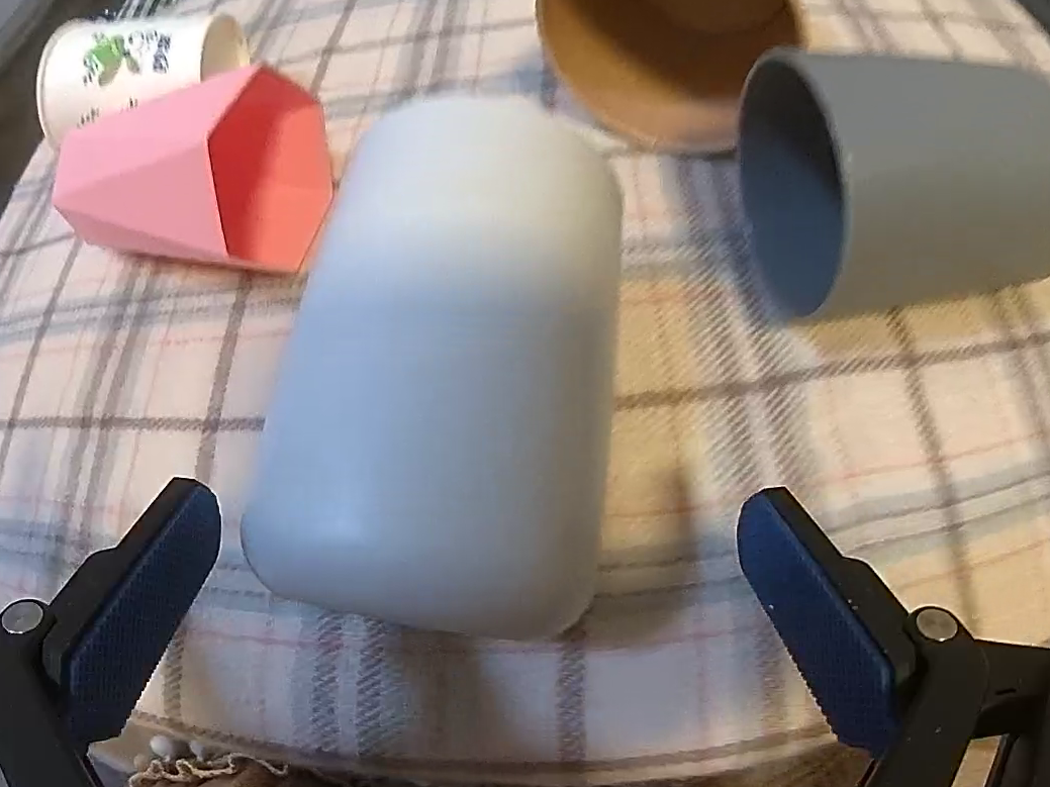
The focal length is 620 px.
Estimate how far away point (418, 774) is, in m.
0.116
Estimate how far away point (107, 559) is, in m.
0.075
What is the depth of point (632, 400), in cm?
15.9
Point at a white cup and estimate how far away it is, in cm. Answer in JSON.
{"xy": [443, 367], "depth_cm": 10.1}
